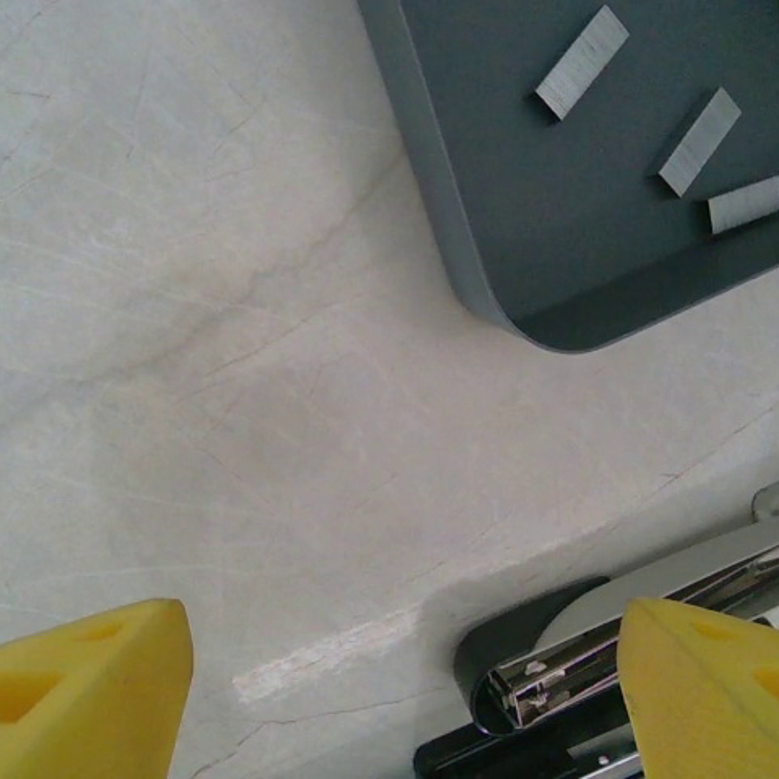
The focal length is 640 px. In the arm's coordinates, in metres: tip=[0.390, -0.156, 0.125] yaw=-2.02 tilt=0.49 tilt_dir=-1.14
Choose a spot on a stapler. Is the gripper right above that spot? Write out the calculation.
Stapler: at (536, 672)
Going straight down, the gripper lands at: (290, 482)
Error right in the image ≈ 0.069 m
Error up in the image ≈ -0.060 m
Image right, in the arm's axes = (cos(yaw), sin(yaw)) = (cos(-2.02), sin(-2.02)) = (-0.434, -0.901)
Image up, in the arm's axes = (-sin(yaw), cos(yaw)) = (0.901, -0.434)
Move = error right × image right + error up × image up = 0.069 × (-0.434, -0.901) + (-0.060) × (0.901, -0.434) = (-0.084, -0.036) m
Goal = tip + move = (0.390, -0.156) + (-0.084, -0.036) = (0.306, -0.192) m
Distance to move = √((-0.084)² + (-0.036)²) = 0.091 m
Lined up (within 0.02 m)? 0.091 ≥ 0.02, so no
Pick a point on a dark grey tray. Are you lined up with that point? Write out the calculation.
Dark grey tray: at (568, 247)
Going straight down, the gripper lands at: (290, 482)
Error right in the image ≈ 0.091 m
Error up in the image ≈ 0.072 m
Image right, in the arm's axes = (cos(yaw), sin(yaw)) = (cos(-2.02), sin(-2.02)) = (-0.434, -0.901)
Image up, in the arm's axes = (-sin(yaw), cos(yaw)) = (0.901, -0.434)
Move = error right × image right + error up × image up = 0.091 × (-0.434, -0.901) + 0.072 × (0.901, -0.434) = (0.025, -0.113) m
Goal = tip + move = (0.390, -0.156) + (0.025, -0.113) = (0.415, -0.269) m
Distance to move = √(0.025² + (-0.113)²) = 0.116 m
Lined up (within 0.02 m)? 0.116 ≥ 0.02, so no
